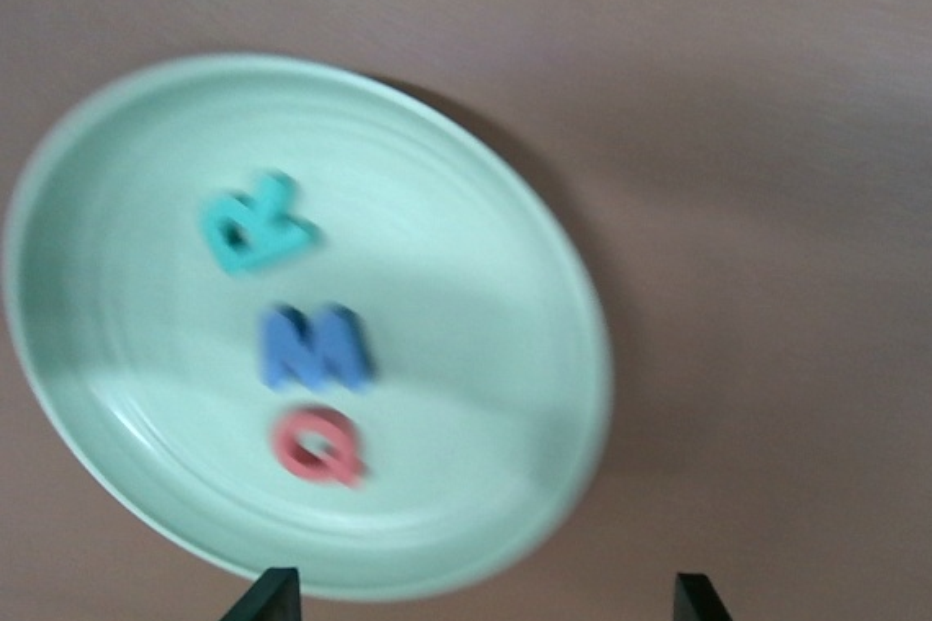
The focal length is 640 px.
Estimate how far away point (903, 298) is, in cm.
21.5
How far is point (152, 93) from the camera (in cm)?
17.6
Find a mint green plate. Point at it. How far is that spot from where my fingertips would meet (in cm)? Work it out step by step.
Where the fingertips would meet: at (488, 604), depth ≈ 16.4 cm
Mint green plate: at (481, 419), depth ≈ 24.0 cm
Ahead = object depth - fingertip depth = 24.0 - 16.4 = 7.6 cm
Right of the fingertips ≈ -0.7 cm
Down from the fingertips ≈ -4.2 cm
Straight-line distance = sqrt(ahead^2 + right^2 + down^2) = sqrt(7.6^2 + (-0.7)^2 + (-4.2)^2) = 8.7 cm
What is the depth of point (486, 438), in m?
0.243
